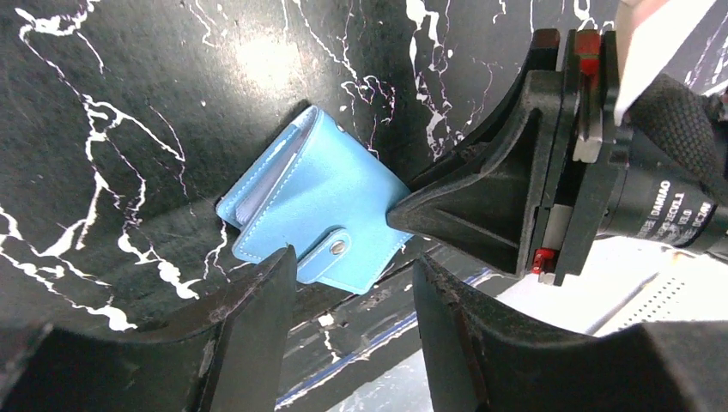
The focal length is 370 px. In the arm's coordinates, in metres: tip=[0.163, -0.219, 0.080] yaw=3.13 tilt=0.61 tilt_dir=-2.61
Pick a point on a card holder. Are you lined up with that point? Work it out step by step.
Card holder: pixel (309, 201)
Spot straight below the gripper: (301, 199)
Gap right in the picture ≈ 0.004 m
Gap up in the picture ≈ -0.002 m
Picture right, in the arm's axes = (cos(yaw), sin(yaw)) = (cos(3.13), sin(3.13)) = (-1.000, 0.012)
Picture up, in the arm's axes = (-sin(yaw), cos(yaw)) = (-0.012, -1.000)
Move = gap right × picture right + gap up × picture up = 0.004 × (-1.000, 0.012) + (-0.002) × (-0.012, -1.000) = (-0.004, 0.002) m
New position = tip + move = (0.163, -0.219) + (-0.004, 0.002) = (0.159, -0.217) m
Length of the move = √((-0.004)² + 0.002²) = 0.004 m
Lined up (within 0.02 m)? 0.004 < 0.02, so yes
